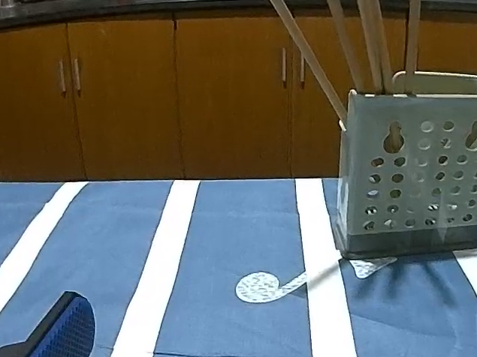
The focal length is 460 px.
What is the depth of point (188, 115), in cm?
154.5
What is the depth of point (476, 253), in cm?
38.3
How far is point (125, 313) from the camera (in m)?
0.31
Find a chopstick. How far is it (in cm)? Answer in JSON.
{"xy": [357, 77], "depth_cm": 31.4}
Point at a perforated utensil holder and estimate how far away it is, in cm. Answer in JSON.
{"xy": [415, 158], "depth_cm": 34.9}
